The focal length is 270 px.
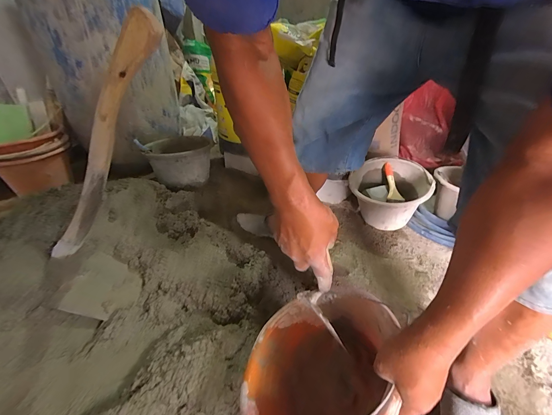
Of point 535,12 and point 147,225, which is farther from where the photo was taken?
point 147,225

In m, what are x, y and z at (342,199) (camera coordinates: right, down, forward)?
(0.265, -0.033, 1.066)

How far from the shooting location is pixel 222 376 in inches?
19.94

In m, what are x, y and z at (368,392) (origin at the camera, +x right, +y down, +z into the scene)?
(0.163, 0.324, 0.474)

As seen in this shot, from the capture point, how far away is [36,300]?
2.067 feet

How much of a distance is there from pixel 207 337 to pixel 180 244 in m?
0.381

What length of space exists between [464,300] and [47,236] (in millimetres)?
897

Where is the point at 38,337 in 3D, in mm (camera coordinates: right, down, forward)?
(-516, 282, 597)

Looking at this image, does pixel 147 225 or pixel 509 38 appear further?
pixel 147 225

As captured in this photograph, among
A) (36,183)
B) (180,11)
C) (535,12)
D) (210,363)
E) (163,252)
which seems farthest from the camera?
(180,11)

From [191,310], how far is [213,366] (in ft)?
0.602

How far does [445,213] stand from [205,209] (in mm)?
867

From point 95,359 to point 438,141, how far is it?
136.7cm

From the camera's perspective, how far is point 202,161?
3.587 ft

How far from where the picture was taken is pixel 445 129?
1.113m

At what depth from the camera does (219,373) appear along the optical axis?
1.668 feet

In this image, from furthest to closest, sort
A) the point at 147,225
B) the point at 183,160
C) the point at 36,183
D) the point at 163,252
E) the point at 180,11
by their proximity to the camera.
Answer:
the point at 180,11 → the point at 36,183 → the point at 183,160 → the point at 147,225 → the point at 163,252

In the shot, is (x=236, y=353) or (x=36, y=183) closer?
(x=236, y=353)

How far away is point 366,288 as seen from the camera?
72.8 cm

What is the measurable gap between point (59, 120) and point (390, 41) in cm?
132.1

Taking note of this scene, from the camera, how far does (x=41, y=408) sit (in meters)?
0.506

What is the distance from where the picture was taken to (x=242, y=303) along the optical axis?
0.650 m

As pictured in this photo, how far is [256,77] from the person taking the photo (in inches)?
12.02
